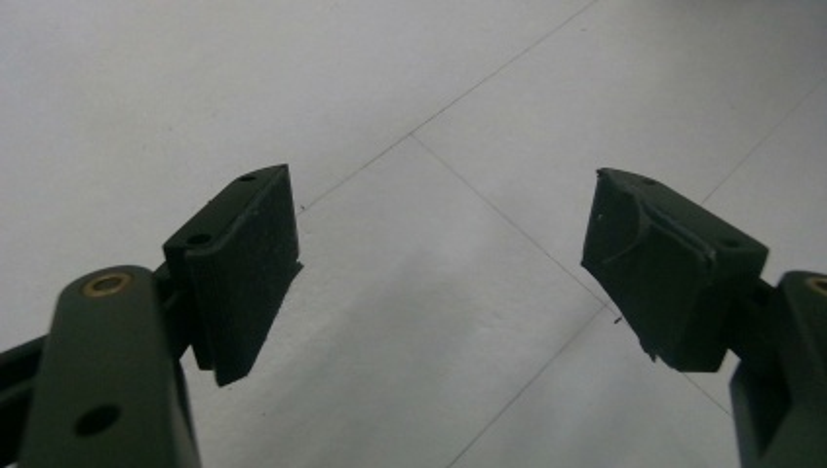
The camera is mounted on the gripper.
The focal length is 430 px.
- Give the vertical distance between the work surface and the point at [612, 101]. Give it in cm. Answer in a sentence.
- It's 0.0 cm up.
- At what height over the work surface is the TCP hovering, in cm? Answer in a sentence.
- The tips are 3.6 cm up.
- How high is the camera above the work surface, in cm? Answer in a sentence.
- It's 13.0 cm up.
